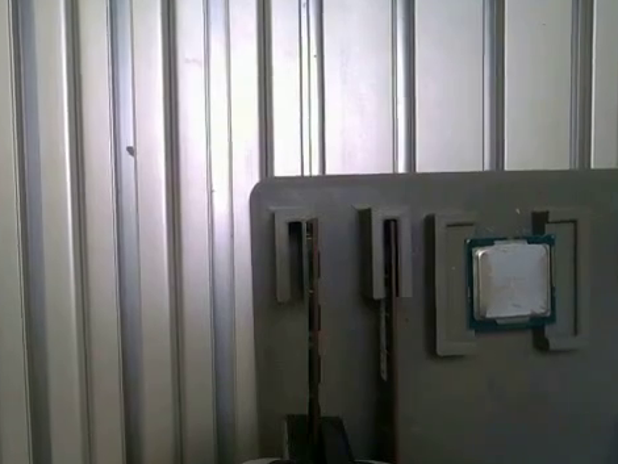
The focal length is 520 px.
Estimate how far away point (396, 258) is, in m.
0.20
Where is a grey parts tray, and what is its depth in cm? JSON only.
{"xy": [525, 409], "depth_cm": 22.3}
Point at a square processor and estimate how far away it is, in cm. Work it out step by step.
Pixel: (509, 271)
Opposite edges: (510, 238), (512, 328)
Apparent span = sqrt((512 - 510)^2 + (328 - 238)^2) = 90 px
Actual span ≈ 3.6 cm
Distance from the camera = focal length * actual span / apparent span = 520 * 3.6 / 90 = 20.8 cm
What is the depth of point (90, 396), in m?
0.22
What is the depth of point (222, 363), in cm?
22.4
